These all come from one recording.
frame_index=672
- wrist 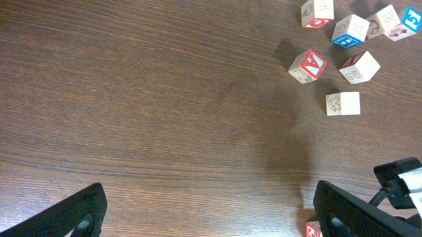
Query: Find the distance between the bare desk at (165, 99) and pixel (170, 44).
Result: Around 7.2cm
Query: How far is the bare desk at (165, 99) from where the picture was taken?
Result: Around 27.2cm
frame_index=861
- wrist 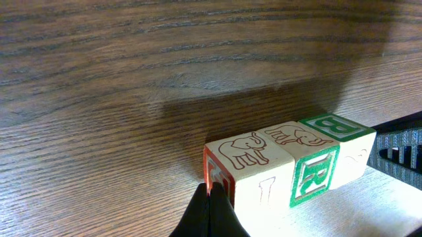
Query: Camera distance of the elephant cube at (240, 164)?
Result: Around 8.9cm
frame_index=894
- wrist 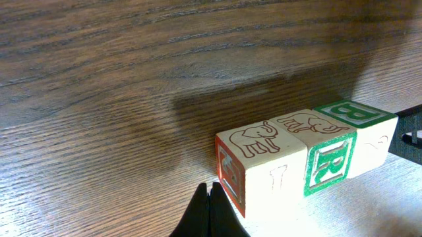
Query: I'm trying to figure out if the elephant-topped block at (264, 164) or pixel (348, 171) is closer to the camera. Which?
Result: The elephant-topped block at (264, 164)
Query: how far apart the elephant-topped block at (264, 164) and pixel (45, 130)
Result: Around 8.3cm
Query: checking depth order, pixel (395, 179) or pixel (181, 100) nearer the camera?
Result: Pixel (181, 100)
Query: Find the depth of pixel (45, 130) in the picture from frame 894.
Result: Around 7.8cm
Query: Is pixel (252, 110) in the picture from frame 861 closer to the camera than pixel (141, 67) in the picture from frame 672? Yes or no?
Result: Yes
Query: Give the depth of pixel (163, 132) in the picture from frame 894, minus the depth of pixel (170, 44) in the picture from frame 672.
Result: -18.0cm
